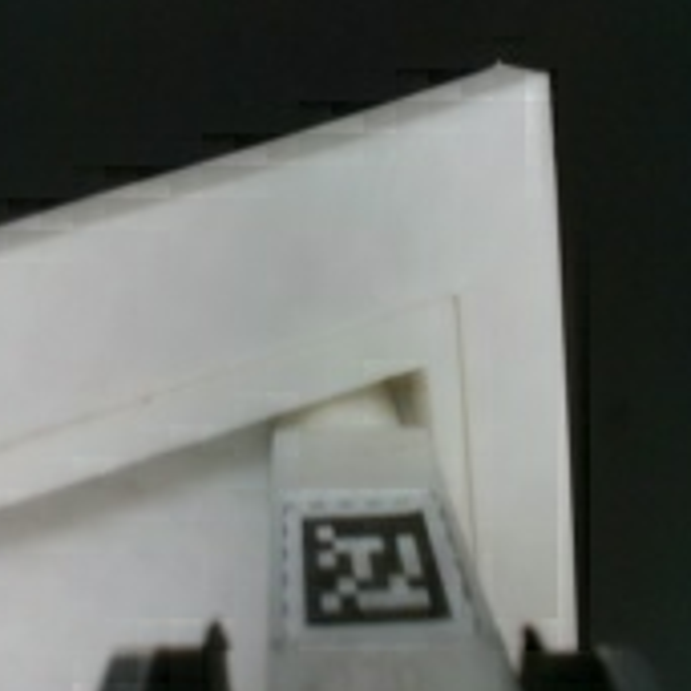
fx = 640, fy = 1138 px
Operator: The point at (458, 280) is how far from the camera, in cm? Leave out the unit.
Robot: 12.3
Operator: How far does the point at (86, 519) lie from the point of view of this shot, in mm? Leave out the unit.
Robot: 149
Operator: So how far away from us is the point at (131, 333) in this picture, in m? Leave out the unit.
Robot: 0.118
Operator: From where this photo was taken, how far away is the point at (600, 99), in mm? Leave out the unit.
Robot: 148
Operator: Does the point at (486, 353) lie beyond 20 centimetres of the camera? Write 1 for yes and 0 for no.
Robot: 0
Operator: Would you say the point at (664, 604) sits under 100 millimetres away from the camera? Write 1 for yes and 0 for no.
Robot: 0
